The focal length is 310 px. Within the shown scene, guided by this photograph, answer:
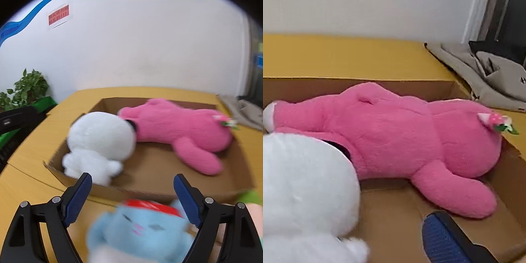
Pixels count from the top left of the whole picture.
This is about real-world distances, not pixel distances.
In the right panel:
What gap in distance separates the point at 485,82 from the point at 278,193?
72.4 centimetres

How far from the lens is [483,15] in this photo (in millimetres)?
1132

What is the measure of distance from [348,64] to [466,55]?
0.401 m

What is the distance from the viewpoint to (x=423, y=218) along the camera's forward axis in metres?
0.420

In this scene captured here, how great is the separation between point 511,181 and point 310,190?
0.363 metres

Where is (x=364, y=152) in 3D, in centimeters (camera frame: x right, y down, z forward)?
(-3.7, 2.6, 38.5)

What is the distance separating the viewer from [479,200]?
43.3 cm

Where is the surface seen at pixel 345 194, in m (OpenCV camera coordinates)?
(-0.043, 0.057, 0.273)

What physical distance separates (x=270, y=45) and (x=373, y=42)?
0.332 meters

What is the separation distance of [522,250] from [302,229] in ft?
0.927

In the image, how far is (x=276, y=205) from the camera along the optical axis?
0.229 metres

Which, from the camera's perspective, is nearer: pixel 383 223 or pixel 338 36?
pixel 383 223

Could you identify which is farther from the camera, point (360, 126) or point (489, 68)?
point (489, 68)

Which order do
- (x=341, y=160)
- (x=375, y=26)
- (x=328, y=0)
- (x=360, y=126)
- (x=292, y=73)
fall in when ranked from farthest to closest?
(x=375, y=26), (x=328, y=0), (x=292, y=73), (x=360, y=126), (x=341, y=160)

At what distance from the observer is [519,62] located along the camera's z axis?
1.108 metres

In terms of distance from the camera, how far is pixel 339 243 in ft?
0.853

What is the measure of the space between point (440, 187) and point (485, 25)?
36.43 inches

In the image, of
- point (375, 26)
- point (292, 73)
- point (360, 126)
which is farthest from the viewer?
point (375, 26)

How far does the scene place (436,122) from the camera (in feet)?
1.468

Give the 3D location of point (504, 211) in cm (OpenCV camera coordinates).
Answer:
(19.0, 12.9, 48.2)

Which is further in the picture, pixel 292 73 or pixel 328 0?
pixel 328 0

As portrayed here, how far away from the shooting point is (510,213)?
482 millimetres

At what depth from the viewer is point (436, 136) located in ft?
1.428
